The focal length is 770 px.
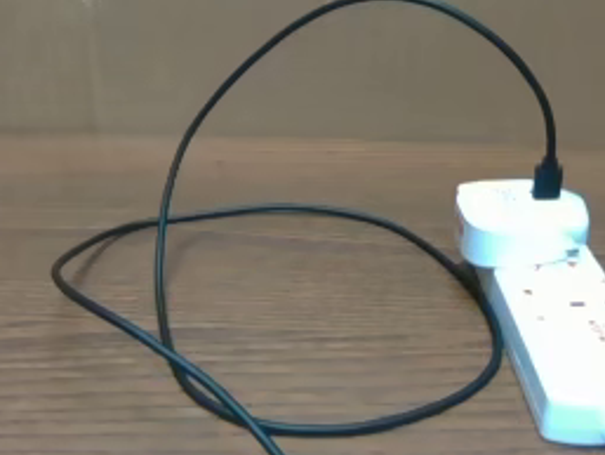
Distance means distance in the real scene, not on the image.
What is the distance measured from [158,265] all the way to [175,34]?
9.29 inches

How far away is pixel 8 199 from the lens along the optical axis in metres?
0.534

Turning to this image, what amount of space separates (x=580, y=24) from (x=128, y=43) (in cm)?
35.6

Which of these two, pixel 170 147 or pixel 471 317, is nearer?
pixel 471 317

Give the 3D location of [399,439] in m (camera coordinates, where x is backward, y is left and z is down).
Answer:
(-0.350, -0.043, 0.094)

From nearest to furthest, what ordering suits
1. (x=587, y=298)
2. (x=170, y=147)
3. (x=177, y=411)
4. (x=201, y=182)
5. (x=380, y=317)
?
(x=177, y=411)
(x=587, y=298)
(x=380, y=317)
(x=201, y=182)
(x=170, y=147)

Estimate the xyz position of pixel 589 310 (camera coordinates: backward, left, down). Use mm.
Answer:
(-392, -144, 41)

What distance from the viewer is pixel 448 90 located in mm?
615

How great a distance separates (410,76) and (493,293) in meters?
0.244

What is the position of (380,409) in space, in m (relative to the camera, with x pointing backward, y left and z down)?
(-0.365, -0.036, 0.084)

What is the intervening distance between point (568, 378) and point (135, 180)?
1.102ft

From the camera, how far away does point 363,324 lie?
1.379ft

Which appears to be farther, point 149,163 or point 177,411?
point 149,163

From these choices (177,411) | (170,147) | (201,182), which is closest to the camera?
(177,411)

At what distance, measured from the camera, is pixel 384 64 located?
0.606 m

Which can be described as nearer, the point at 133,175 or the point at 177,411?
the point at 177,411

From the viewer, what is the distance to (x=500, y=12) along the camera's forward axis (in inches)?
22.99

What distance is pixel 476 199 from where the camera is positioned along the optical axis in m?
0.434

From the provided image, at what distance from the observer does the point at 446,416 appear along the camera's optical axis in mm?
362

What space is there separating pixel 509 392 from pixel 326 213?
190 millimetres

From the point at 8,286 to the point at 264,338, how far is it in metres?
0.157

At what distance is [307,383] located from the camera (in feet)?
1.241

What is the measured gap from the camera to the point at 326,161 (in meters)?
0.594
